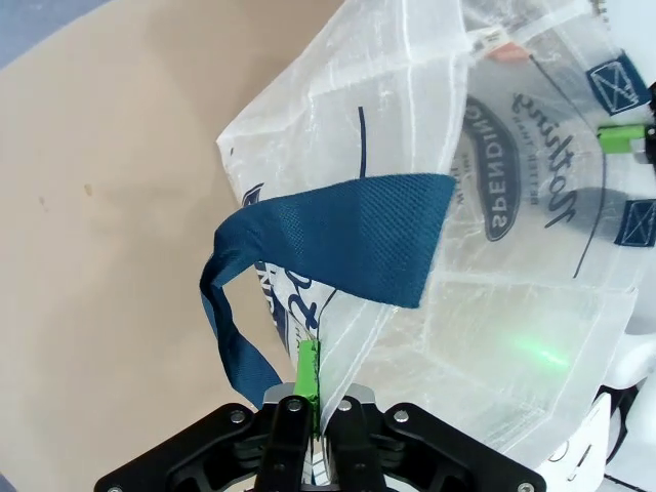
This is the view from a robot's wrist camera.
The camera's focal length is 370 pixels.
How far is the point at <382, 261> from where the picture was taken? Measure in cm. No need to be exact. 10cm
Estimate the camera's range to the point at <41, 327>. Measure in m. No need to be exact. 0.32m
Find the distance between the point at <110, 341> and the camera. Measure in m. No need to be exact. 0.35m
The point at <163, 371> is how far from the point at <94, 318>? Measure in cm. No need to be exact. 10cm
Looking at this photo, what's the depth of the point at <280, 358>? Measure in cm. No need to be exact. 40cm
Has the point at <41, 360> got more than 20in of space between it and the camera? no
